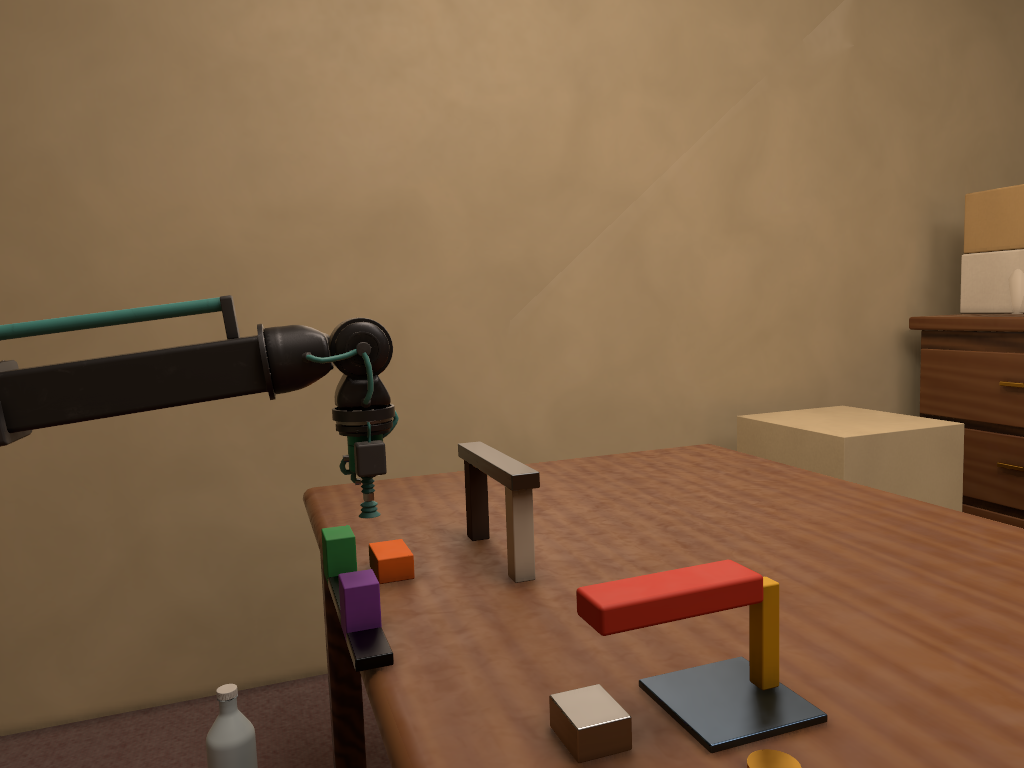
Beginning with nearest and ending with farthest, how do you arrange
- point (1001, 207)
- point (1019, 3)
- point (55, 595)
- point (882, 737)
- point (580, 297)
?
point (882, 737) < point (55, 595) < point (580, 297) < point (1001, 207) < point (1019, 3)

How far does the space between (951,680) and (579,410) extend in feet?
5.902

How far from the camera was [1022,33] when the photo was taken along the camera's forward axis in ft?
9.906

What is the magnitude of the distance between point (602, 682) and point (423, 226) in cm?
174.9

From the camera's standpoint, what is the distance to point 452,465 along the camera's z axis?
235.7 cm

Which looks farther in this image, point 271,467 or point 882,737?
point 271,467

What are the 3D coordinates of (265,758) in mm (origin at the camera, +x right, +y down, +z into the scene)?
(-610, 927, 1851)

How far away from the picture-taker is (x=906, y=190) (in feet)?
9.462

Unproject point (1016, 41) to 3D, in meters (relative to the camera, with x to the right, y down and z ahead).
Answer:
(2.033, -1.380, 3.012)

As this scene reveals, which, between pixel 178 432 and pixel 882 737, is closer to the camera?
pixel 882 737

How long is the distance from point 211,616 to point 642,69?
216.4 centimetres

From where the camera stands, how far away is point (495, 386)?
238.3 cm

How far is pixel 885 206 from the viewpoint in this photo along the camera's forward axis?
2856mm

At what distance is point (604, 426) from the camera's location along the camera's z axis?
252.7cm

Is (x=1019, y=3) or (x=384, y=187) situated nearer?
(x=384, y=187)

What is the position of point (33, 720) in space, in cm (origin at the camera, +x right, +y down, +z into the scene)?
(-129.1, 90.8, 201.7)

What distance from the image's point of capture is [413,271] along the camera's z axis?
7.426 feet

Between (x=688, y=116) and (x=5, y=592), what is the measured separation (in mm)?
2487

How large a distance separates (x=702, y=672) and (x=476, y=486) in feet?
1.738

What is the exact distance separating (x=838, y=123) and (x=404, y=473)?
2017mm

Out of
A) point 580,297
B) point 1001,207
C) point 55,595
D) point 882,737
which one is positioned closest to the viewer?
point 882,737

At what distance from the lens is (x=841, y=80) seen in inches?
107.79

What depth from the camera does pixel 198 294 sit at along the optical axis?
2067 mm
